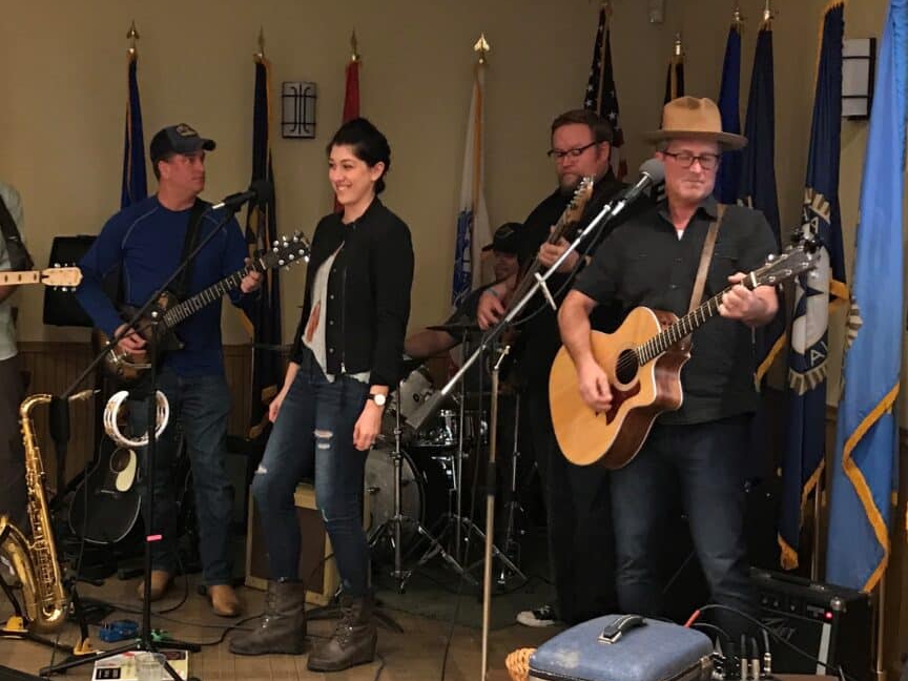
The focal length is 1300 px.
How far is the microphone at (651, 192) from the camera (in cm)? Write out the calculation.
Opposite edges: (611, 162), (663, 199)
True size across the view: about 15.0 cm
Size in the image = sqrt((663 - 611)^2 + (199 - 162)^2) = 64 px
Distance from the camera = focal length * true size / size in the image = 1300 * 15.0 / 64 = 304.7 cm
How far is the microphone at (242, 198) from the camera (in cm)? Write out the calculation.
Opposite edges: (212, 205), (272, 189)
True size across the view: about 17.2 cm
Size in the image = sqrt((272 - 212)^2 + (205 - 189)^2) = 62 px
Distance from the camera = focal length * true size / size in the image = 1300 * 17.2 / 62 = 360.6 cm
